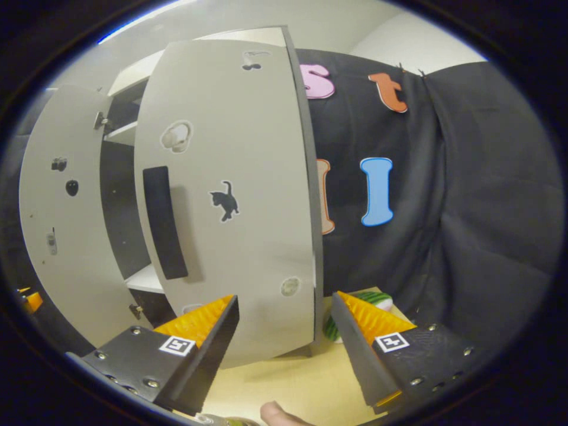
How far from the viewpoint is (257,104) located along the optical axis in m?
0.244

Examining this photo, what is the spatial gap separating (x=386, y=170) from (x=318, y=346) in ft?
2.529

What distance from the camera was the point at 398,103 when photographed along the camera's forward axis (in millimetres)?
632

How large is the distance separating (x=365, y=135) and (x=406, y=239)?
54.5 cm

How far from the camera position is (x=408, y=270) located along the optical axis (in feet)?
2.509

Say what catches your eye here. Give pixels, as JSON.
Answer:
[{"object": "cat sticker", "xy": [225, 200]}]

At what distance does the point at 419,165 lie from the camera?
677 millimetres

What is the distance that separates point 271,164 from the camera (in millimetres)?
267

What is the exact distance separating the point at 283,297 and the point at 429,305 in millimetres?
1031

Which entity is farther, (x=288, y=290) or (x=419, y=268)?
(x=419, y=268)

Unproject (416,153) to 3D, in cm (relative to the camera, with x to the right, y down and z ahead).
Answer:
(60.5, -31.4, 67.4)

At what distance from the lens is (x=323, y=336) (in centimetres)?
48.3

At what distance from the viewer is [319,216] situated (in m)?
0.311

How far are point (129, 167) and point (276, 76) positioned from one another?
1.614 feet

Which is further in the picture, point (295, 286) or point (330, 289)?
point (330, 289)

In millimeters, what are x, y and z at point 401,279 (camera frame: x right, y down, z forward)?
(597, 378, 771)

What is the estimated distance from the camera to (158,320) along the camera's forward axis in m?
0.415
